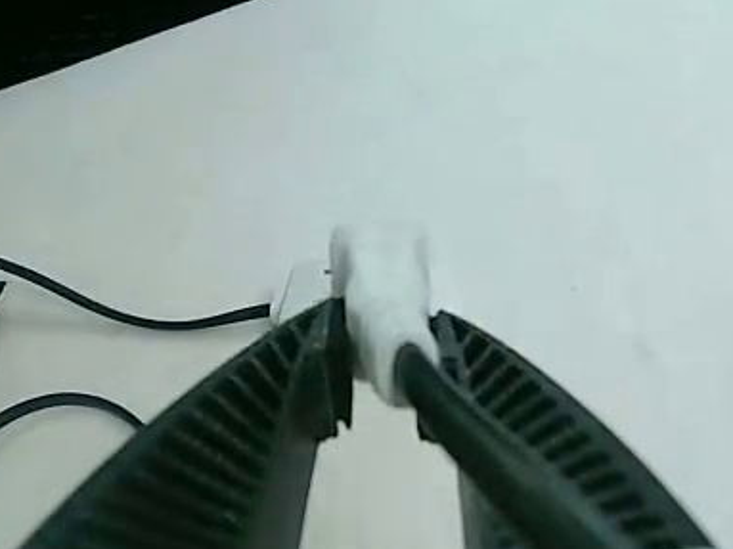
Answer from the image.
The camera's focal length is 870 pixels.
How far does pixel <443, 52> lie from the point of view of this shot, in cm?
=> 34.8 centimeters
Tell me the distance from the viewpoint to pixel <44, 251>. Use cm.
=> 36.4 centimeters
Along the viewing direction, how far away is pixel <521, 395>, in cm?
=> 11.1 centimeters
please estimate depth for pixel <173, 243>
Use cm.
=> 34.5 centimeters
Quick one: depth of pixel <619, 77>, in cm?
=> 31.5 centimeters
